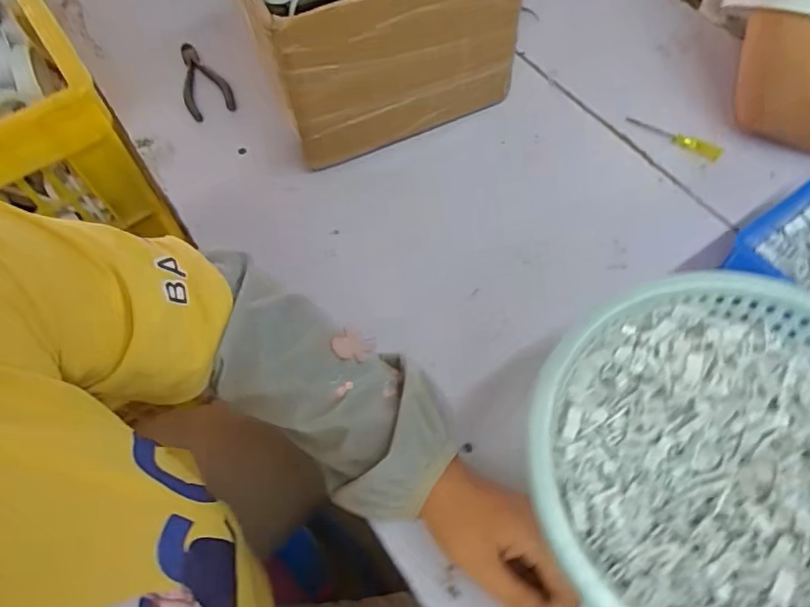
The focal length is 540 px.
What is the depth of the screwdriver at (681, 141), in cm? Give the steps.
Opposite edges: (626, 117), (718, 159)
Real span parallel to the image plane ≈ 9.8 cm
Apparent span = √((718 - 626)² + (159 - 117)²) = 101 px
Distance = focal length · real span / apparent span = 540 · 9.8 / 101 = 52.4 cm
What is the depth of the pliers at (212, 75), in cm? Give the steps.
Opposite edges: (180, 47), (203, 119)
Real span parallel to the image plane ≈ 8.5 cm
Apparent span = √((203 - 180)² + (119 - 47)²) = 76 px
Distance = focal length · real span / apparent span = 540 · 8.5 / 76 = 60.4 cm
